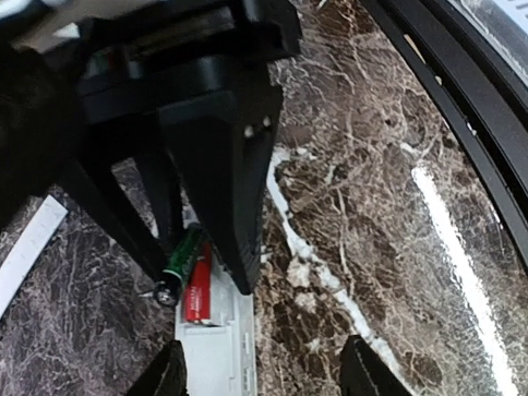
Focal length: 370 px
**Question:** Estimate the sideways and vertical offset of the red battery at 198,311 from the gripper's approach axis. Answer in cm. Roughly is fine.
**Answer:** Left by 3 cm, down by 3 cm.

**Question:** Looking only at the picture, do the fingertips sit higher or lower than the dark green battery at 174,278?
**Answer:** Lower.

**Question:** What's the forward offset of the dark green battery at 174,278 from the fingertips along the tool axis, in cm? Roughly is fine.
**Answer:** 4 cm.

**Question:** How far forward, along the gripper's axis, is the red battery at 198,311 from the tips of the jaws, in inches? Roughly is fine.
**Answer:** 2 in.

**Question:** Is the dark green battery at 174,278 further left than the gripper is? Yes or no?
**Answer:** Yes.

